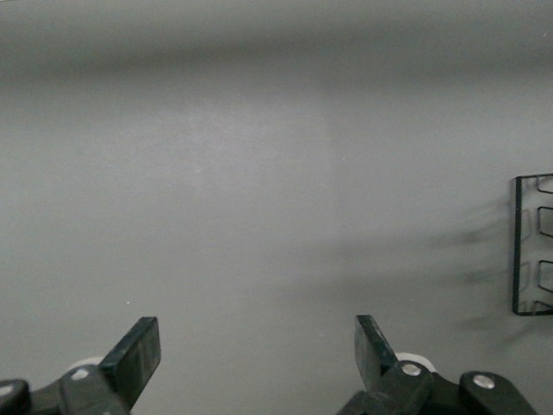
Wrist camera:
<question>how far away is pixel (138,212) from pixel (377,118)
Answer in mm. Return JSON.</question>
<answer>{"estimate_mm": 413}</answer>
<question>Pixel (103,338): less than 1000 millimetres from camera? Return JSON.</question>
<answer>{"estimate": true}</answer>
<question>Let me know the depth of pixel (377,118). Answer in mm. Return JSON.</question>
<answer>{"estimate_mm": 526}</answer>
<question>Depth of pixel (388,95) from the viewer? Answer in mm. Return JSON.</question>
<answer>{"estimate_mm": 523}</answer>
